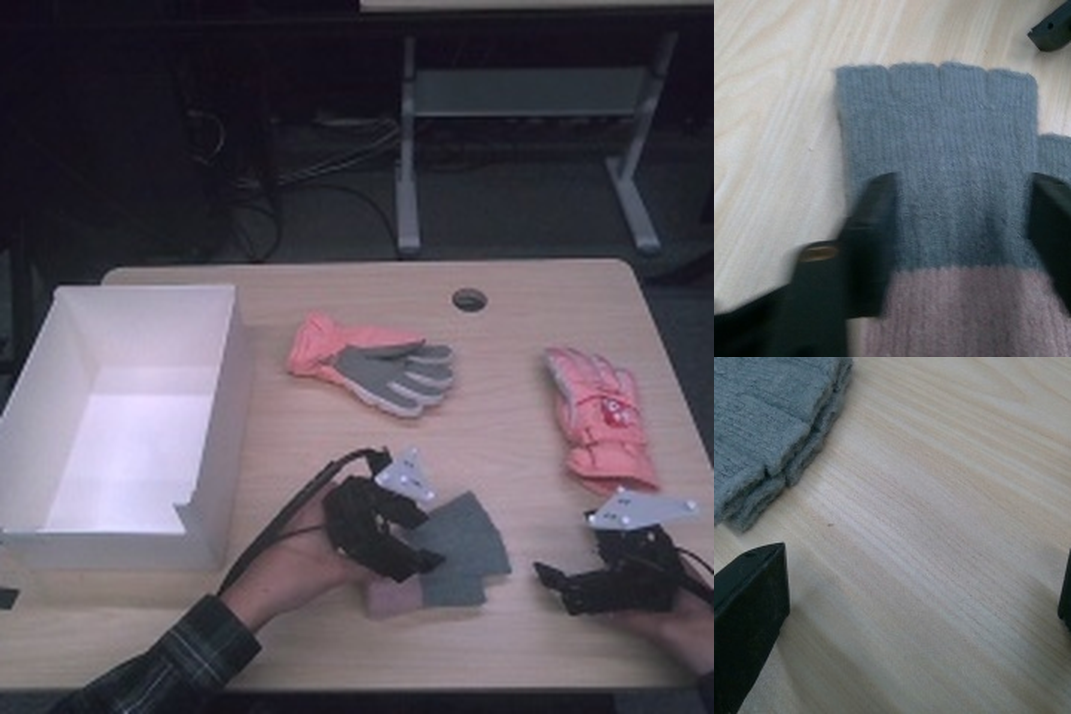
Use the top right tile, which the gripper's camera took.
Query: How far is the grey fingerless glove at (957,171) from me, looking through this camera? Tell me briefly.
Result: Roughly 0.131m.
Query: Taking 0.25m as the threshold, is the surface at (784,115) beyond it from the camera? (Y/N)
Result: N
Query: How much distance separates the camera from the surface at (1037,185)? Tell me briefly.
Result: 0.087m.
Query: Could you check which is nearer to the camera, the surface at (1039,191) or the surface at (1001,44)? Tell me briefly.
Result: The surface at (1039,191) is closer to the camera.
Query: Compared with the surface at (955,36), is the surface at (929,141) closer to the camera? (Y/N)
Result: Y
